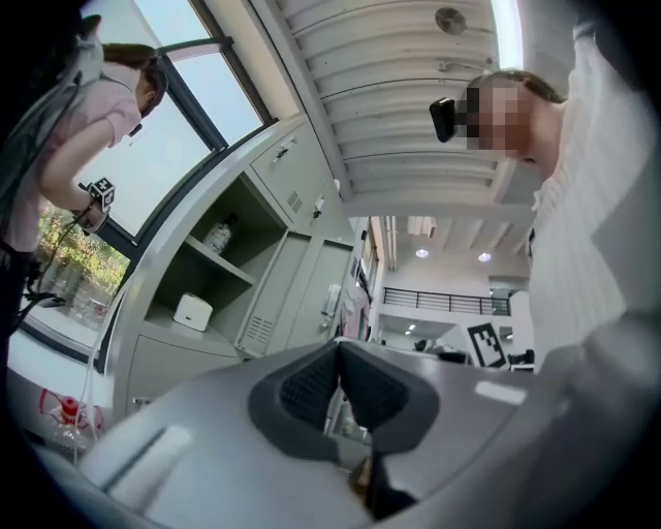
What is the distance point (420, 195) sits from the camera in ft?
4.860

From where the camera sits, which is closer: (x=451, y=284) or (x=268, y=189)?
(x=268, y=189)

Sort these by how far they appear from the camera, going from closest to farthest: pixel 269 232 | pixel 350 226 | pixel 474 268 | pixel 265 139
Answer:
pixel 265 139 → pixel 269 232 → pixel 350 226 → pixel 474 268

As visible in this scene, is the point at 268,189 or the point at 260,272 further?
the point at 260,272

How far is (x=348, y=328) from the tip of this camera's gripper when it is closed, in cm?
155.5

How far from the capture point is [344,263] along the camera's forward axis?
0.490 meters

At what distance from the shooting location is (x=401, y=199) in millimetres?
1572

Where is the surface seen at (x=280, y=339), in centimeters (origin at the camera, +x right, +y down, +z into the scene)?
(-13.7, 20.3, 38.6)

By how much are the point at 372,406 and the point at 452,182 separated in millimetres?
1913

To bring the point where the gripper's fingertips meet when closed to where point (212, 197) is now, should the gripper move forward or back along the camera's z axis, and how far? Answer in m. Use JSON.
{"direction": "forward", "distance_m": 0.183}

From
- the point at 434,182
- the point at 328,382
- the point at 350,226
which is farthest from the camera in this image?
the point at 434,182

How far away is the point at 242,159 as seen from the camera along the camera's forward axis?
1.118 feet

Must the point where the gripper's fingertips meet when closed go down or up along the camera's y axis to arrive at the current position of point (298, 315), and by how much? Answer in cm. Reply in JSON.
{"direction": "down", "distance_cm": 9.0}

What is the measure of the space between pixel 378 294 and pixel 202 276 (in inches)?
205.28

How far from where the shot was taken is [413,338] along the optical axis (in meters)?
4.856

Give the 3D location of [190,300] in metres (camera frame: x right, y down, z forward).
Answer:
(-0.385, 0.098, 0.336)

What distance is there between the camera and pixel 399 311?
16.444 ft

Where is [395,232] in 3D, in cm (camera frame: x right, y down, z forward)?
(198.9, -98.3, 461.5)

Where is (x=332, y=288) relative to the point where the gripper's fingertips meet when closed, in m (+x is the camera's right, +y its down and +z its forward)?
(-0.006, 0.018, 0.342)

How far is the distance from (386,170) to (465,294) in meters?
5.125

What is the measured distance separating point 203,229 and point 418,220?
4.741 metres

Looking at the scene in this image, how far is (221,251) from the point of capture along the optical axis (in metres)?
0.441

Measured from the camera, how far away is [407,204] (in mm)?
1560

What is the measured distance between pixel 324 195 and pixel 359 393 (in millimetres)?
793

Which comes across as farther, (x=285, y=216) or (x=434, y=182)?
(x=434, y=182)

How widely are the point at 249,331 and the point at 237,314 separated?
87 millimetres

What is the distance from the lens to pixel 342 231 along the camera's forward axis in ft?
3.206
